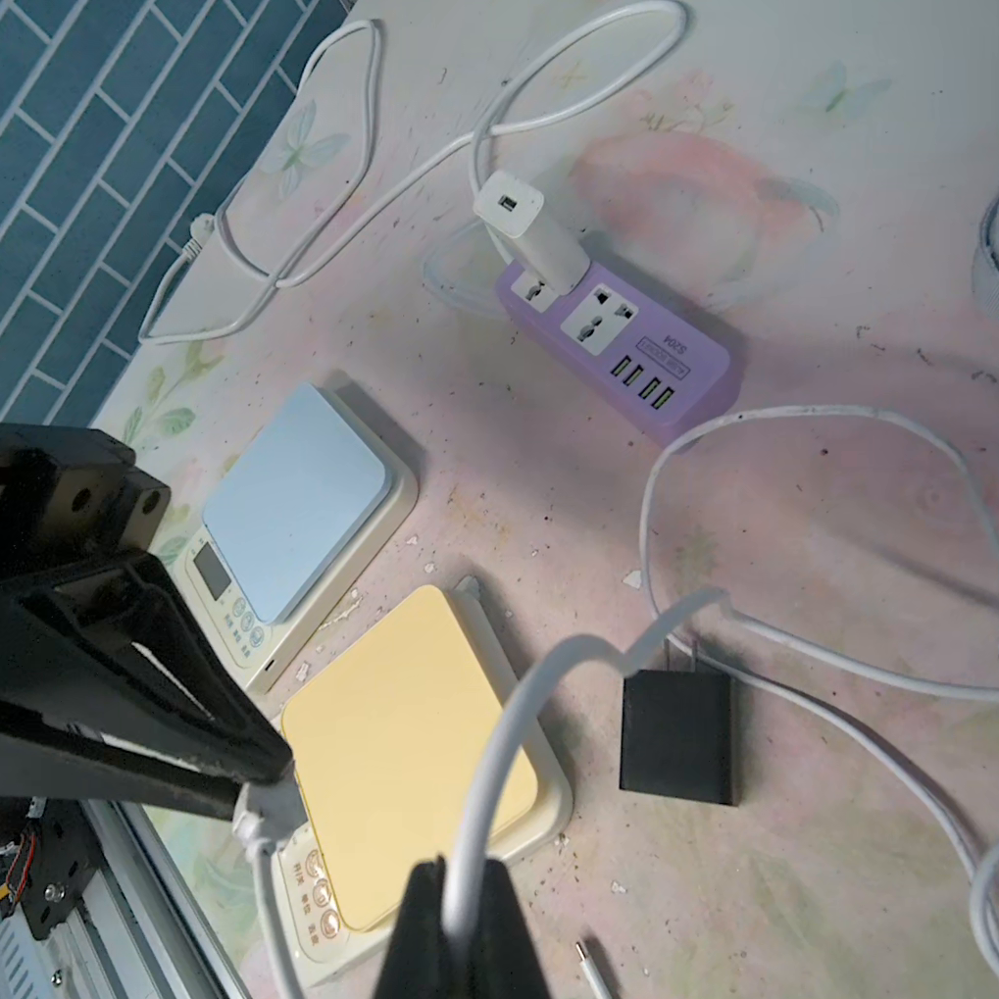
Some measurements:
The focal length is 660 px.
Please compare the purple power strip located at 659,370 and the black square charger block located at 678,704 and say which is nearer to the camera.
The black square charger block is closer to the camera.
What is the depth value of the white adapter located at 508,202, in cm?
Looks like 36.0 centimetres.
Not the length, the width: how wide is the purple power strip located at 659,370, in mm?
I'd say 56 millimetres.
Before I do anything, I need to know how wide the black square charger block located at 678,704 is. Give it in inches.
About 1.8 inches across.
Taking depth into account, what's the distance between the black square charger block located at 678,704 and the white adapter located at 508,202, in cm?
About 25.5 centimetres.
